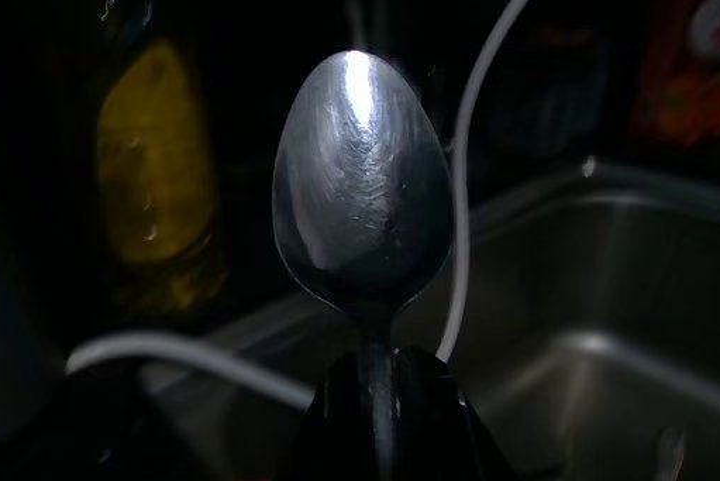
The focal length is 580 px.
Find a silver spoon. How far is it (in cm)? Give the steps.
Pixel: (361, 184)
Edges: (285, 264), (446, 256)
Size in the image = sqrt((446 - 285)^2 + (264 - 256)^2) = 161 px
Physical size: about 3.3 cm
Distance = focal length * physical size / size in the image = 580 * 3.3 / 161 = 11.9 cm
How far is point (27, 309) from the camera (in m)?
0.28
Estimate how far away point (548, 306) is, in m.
0.62
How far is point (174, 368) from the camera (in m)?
0.36
